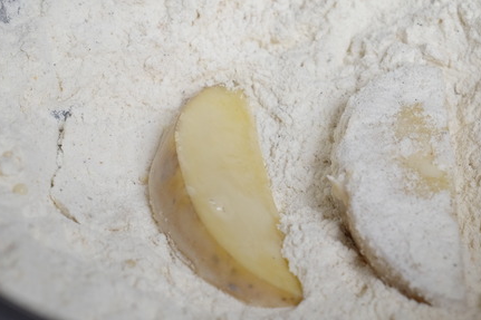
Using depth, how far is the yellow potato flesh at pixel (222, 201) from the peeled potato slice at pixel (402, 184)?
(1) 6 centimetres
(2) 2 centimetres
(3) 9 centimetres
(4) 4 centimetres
(1)
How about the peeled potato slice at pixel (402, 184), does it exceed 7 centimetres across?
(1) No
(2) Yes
(1)
